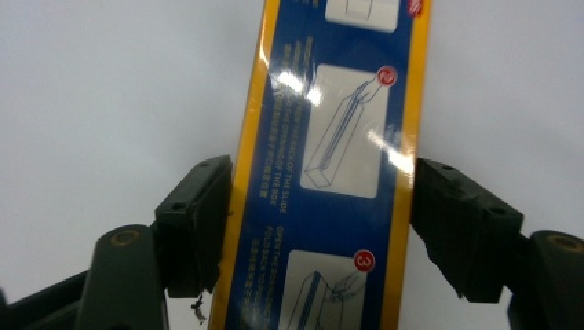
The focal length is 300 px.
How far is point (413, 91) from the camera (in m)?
0.08
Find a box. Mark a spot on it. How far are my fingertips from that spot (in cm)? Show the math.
Where the fingertips would meet: pixel (315, 182), depth ≈ 11.2 cm
Box: pixel (310, 264), depth ≈ 7.5 cm
Forward = object depth − fingertip depth = 7.5 − 11.2 = -3.7 cm
Right of the fingertips ≈ -0.4 cm
Down from the fingertips ≈ 1.8 cm
Distance = √(forward² + right² + down²) = √((-3.7)² + (-0.4)² + 1.8²) = 4.1 cm
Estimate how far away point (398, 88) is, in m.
0.08
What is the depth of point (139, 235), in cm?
6.2
